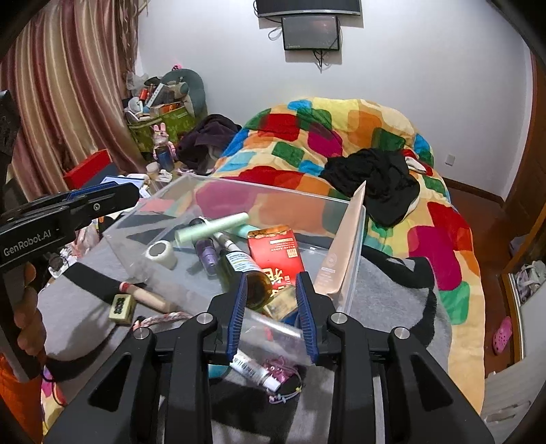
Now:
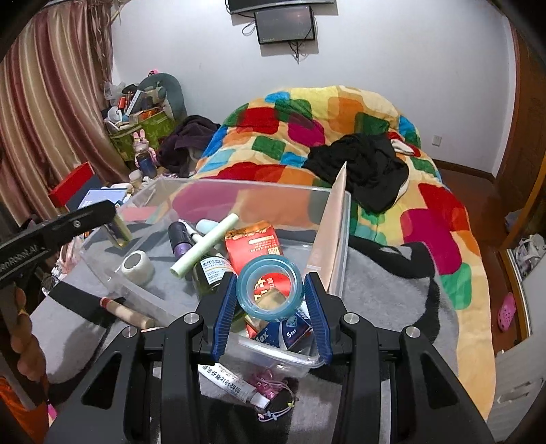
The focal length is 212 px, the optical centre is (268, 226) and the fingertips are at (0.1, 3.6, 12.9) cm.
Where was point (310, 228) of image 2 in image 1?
[325, 235]
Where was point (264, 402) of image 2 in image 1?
[275, 385]
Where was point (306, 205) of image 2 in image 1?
[320, 213]
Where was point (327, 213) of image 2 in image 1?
[344, 224]
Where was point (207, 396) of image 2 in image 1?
[222, 379]
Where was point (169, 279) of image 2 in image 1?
[191, 269]
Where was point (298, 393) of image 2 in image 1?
[305, 380]
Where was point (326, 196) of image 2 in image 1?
[342, 208]
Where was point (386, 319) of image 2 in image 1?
[389, 323]
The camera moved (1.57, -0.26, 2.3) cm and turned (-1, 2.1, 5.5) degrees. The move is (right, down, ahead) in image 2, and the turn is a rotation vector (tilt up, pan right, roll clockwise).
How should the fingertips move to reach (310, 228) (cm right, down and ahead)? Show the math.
In image 1: (325, 235)
Lens distortion: small
Without the rotation = (325, 235) rotated by (1, -2.1, -5.5) degrees = (317, 226)
Shift in x = 317 - 310 = 7 px, too small to triangulate
Depth ≈ 23.5 cm
Right of the camera = (x - centre x) · depth / focal length = (310 - 268) · 23.5 / 212 = 4.7 cm
Down from the camera = (y - centre y) · depth / focal length = (228 - 226) · 23.5 / 212 = 0.2 cm
Offset = (right, down, depth) - fingertips = (4.7, 0.2, 23.5) - (0.1, 3.6, 12.9) = (4.6, -3.4, 10.6) cm
Would closing now pinch that exact spot? no
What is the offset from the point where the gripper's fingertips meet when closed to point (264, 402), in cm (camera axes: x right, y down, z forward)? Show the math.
In image 1: (275, 385)
Lens distortion: too large to triangulate
Depth ≈ 11.0 cm
Right of the camera ≈ -0.3 cm
Down from the camera ≈ 12.4 cm
Offset = (right, down, depth) - fingertips = (-0.3, 12.4, 11.0) - (0.1, 3.6, 12.9) = (-0.4, 8.8, -1.9) cm
Would closing now pinch that exact spot? no
